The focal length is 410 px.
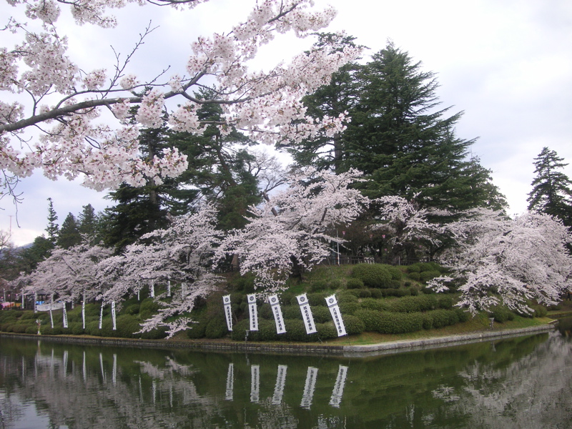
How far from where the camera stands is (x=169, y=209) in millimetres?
24500

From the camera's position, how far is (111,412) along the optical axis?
7742mm

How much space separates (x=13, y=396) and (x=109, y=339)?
12.6 m

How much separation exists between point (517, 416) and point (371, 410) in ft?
7.24

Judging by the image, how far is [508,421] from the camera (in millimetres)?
6105

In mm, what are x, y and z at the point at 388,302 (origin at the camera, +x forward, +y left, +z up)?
(15625, -3890, -3348)

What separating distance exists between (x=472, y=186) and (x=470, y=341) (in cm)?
1275

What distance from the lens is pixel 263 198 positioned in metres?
23.2

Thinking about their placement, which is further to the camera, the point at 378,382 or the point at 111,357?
the point at 111,357

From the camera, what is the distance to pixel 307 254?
18.2 m

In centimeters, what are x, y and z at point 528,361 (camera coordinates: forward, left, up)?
(1082, -637, -386)

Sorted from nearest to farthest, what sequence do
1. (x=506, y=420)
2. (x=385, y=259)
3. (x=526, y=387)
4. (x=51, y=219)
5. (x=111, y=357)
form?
(x=506, y=420) < (x=526, y=387) < (x=111, y=357) < (x=385, y=259) < (x=51, y=219)

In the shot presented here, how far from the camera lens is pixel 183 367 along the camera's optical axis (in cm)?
1265

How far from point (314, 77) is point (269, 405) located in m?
5.89

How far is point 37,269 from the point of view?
3159 cm

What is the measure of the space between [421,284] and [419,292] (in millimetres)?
818

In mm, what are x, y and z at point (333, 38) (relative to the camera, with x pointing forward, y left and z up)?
(8000, -923, 3407)

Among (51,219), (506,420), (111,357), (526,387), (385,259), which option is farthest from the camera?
(51,219)

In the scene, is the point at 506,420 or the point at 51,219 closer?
the point at 506,420

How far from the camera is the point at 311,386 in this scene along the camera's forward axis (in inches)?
349

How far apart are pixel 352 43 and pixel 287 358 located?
17575 mm

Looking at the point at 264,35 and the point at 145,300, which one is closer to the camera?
the point at 264,35

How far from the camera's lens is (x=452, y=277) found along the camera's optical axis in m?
18.5
